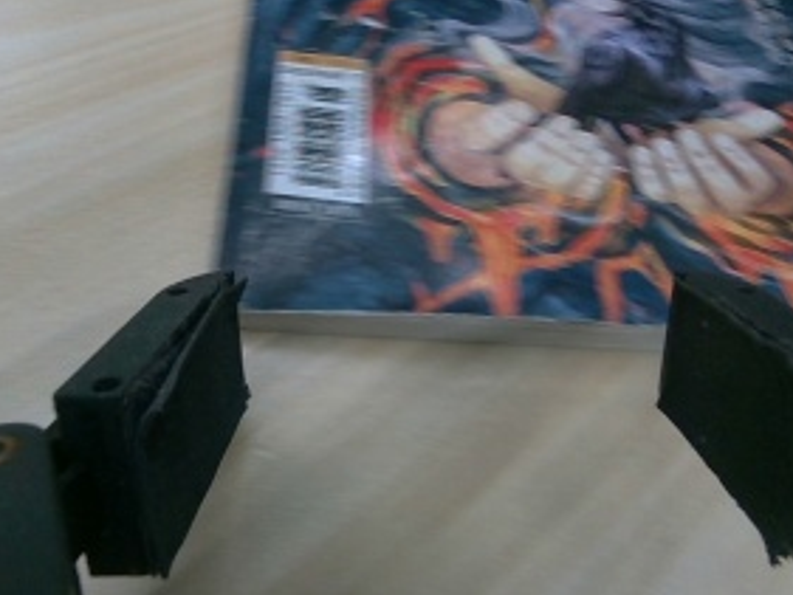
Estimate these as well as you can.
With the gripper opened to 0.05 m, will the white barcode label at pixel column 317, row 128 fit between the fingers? yes
